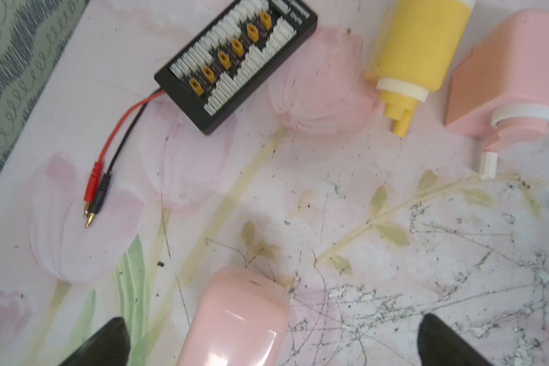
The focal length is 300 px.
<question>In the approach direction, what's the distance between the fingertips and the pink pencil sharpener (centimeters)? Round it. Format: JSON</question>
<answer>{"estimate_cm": 4}</answer>
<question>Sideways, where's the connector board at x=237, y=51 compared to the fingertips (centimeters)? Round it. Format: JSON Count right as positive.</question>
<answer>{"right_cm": -3}</answer>
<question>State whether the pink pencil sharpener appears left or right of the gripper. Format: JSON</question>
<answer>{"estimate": "left"}</answer>
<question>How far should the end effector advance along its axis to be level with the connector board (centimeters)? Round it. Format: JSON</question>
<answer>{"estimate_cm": 21}</answer>
